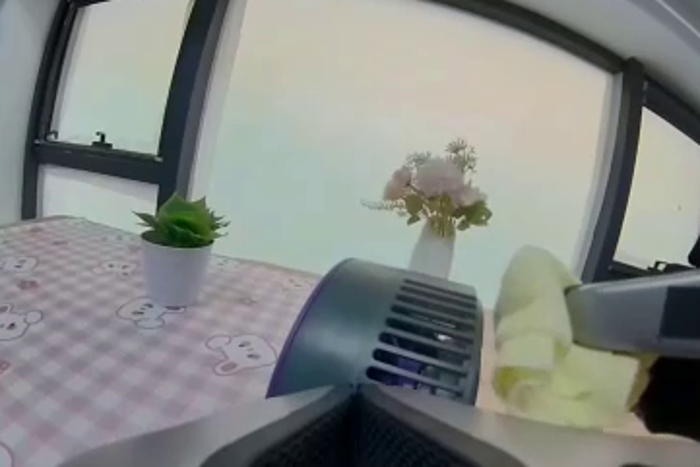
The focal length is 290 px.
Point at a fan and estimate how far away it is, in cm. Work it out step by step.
Location: (382, 330)
Edges: (294, 326), (480, 334)
Size in the image = sqrt((480 - 294)**2 + (334 - 326)**2) = 186 px
Actual size ~ 8.3 cm
Depth = focal length * actual size / size in the image = 290 * 8.3 / 186 = 12.9 cm
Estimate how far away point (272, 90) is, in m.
0.979
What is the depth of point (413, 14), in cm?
91.2
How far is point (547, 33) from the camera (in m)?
0.862
